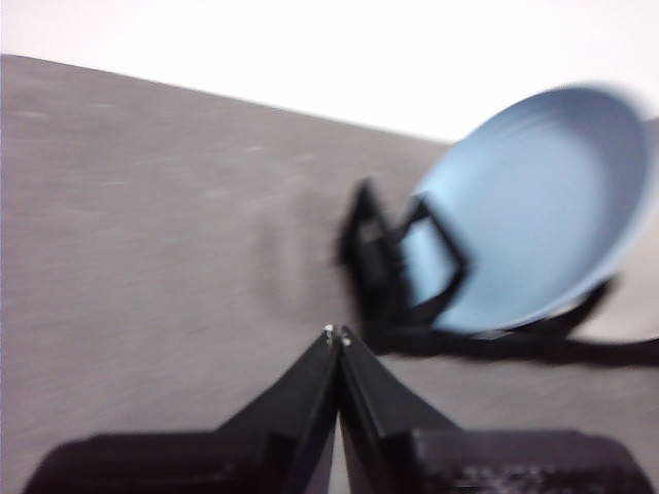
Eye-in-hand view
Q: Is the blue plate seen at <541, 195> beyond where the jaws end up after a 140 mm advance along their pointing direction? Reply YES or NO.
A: YES
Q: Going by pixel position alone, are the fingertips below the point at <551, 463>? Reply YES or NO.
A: NO
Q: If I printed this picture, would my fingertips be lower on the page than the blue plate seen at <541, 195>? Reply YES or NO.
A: YES
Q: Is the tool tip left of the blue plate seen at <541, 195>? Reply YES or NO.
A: YES
